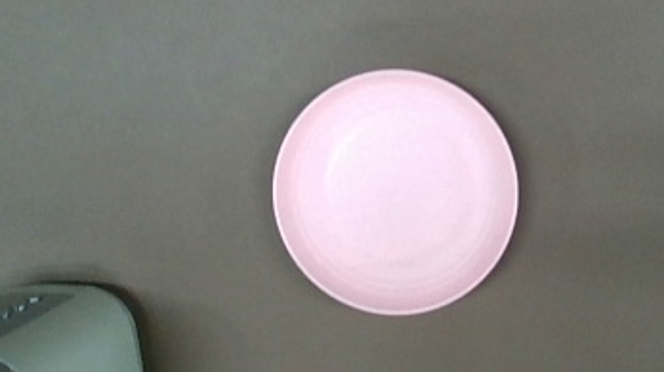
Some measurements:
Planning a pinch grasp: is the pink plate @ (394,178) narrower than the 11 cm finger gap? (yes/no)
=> no
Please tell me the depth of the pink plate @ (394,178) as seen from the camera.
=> about 62.2 cm
